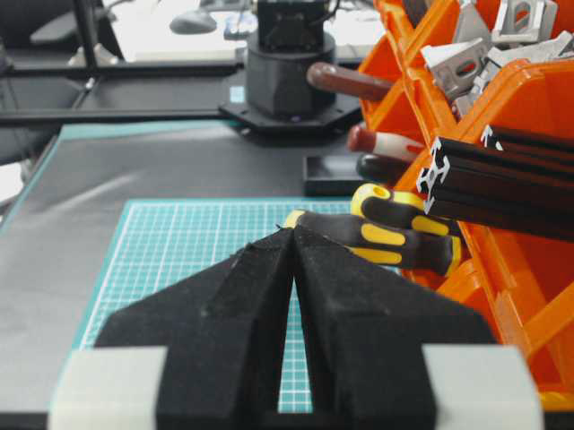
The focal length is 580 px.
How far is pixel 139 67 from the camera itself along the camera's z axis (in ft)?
2.874

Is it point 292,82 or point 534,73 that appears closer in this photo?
point 534,73

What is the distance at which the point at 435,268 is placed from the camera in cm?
29.7

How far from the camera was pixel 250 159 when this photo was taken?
685mm

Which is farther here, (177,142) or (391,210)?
(177,142)

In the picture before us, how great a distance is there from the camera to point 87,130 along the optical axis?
0.745 m

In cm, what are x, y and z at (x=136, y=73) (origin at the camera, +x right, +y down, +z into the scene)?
(-22.2, -22.8, 88.3)

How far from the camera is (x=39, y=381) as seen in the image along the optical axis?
17.86 inches

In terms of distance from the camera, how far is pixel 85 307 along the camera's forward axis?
512 millimetres

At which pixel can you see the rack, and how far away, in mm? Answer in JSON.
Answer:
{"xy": [529, 99], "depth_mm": 203}

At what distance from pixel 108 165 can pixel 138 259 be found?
0.579 feet

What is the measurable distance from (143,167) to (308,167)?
0.194m

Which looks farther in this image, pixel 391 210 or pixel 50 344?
pixel 50 344

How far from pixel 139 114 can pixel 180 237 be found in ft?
0.841

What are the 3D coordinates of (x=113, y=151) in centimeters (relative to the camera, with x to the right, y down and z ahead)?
(-20.5, -8.7, 70.4)

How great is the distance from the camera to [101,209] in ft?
2.030

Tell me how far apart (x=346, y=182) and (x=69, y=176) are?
0.316m

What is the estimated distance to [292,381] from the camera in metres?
0.443
